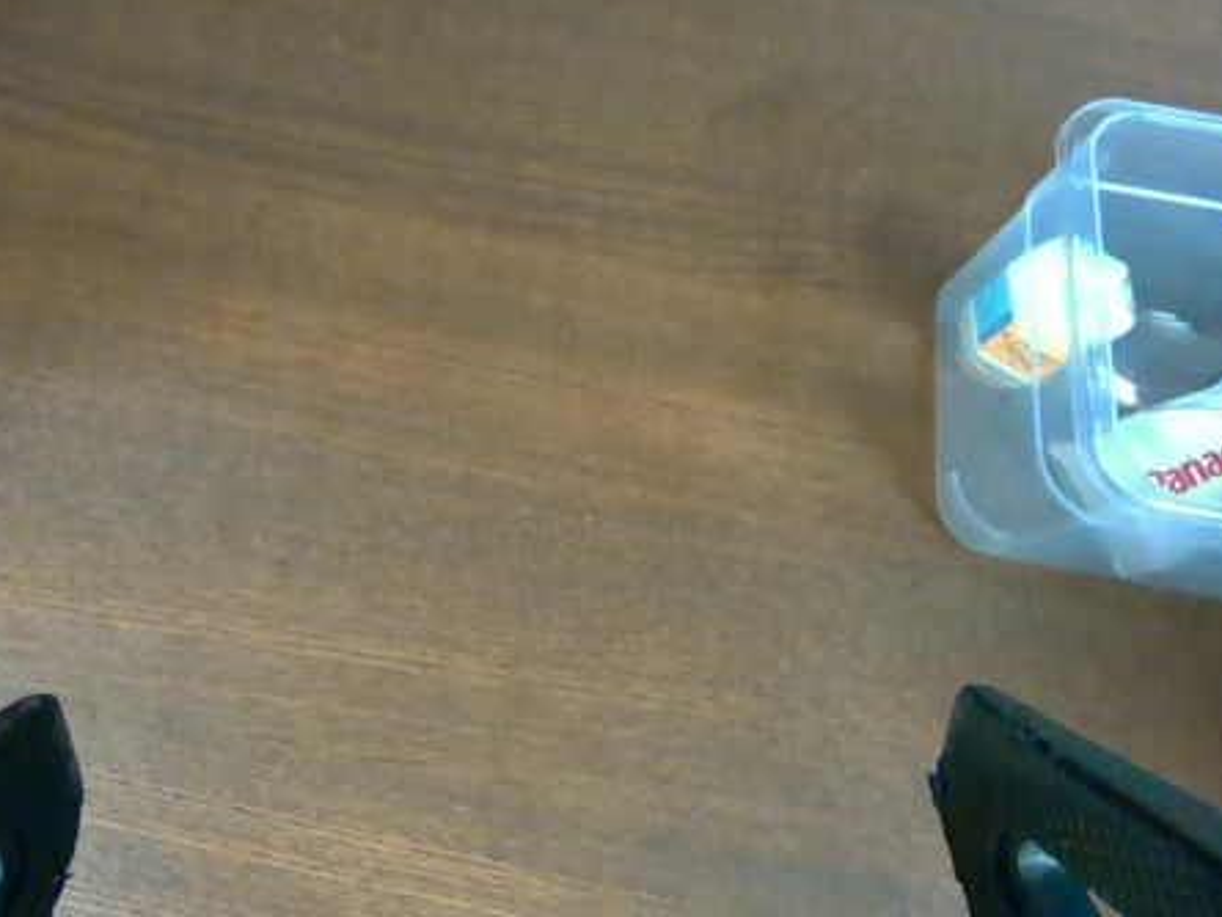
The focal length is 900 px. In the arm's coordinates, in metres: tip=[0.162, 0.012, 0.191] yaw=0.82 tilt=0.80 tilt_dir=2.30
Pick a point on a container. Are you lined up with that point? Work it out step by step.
Container: pixel (1195, 243)
Spot straight below the gripper: (454, 738)
Error right in the image ~ 0.261 m
Error up in the image ~ 0.171 m
Image right, in the arm's axes = (cos(yaw), sin(yaw)) = (cos(0.82), sin(0.82)) = (0.682, 0.731)
Image up, in the arm's axes = (-sin(yaw), cos(yaw)) = (-0.731, 0.682)
Move = error right * image right + error up * image up = 0.261 * (0.682, 0.731) + 0.171 * (-0.731, 0.682) = (0.053, 0.307) m
New position = tip + move = (0.162, 0.012) + (0.053, 0.307) = (0.215, 0.319) m
Distance to move = sqrt(0.053**2 + 0.307**2) = 0.312 m
Lined up (within 0.02 m)? 0.312 >= 0.02, so no
